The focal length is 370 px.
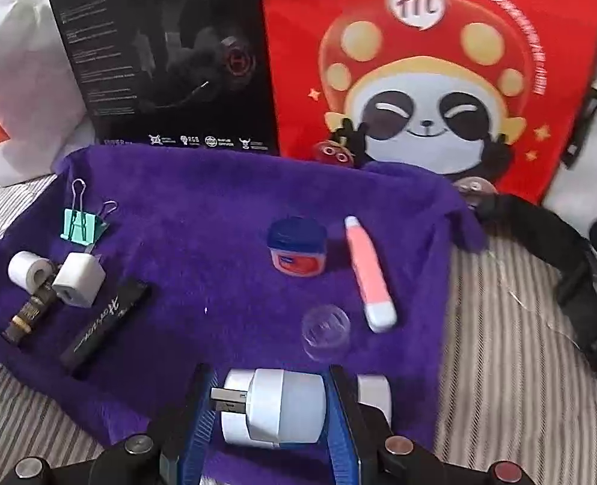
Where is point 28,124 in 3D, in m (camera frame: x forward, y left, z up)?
(0.296, 0.275, 0.132)

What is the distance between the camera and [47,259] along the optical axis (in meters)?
0.236

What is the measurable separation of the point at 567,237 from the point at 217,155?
280mm

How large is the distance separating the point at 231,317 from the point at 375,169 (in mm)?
146

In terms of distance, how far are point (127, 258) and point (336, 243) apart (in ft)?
0.508

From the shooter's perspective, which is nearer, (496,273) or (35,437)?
(35,437)

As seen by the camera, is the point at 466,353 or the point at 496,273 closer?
the point at 466,353

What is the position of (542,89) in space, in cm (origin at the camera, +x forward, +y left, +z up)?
(19.7, -16.7, 10.8)

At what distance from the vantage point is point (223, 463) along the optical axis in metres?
0.131

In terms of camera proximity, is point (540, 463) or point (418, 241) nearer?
point (540, 463)

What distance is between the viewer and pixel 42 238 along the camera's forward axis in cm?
26.6

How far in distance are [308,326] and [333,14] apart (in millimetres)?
198

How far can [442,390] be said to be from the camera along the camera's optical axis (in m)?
0.186

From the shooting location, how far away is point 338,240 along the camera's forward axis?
256 mm

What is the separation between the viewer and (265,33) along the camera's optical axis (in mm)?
243

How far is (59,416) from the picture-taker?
176 millimetres

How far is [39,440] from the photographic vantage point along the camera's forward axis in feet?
0.537

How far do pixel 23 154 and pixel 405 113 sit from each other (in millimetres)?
380

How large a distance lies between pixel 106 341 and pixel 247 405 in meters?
0.150

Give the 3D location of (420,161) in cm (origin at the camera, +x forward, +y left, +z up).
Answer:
(26.5, -9.2, 6.2)

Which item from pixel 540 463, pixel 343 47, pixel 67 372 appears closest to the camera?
pixel 540 463

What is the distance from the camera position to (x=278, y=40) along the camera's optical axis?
9.29 inches

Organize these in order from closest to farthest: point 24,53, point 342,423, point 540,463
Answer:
point 342,423 → point 540,463 → point 24,53
